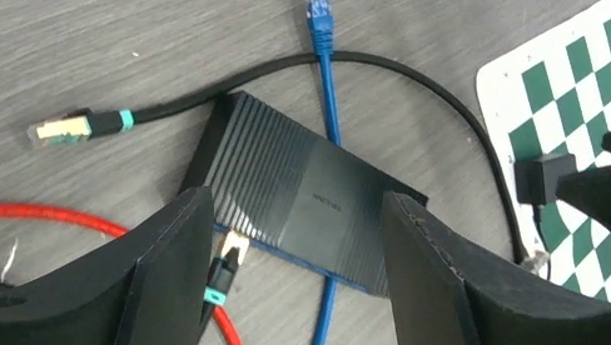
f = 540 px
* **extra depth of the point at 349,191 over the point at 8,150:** 0.069 m.
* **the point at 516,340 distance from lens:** 0.056 m.
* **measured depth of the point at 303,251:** 0.285 m.
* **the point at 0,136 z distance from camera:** 0.231 m.
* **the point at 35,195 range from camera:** 0.240 m.
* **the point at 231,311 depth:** 0.296 m.
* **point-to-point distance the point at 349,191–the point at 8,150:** 0.170 m.
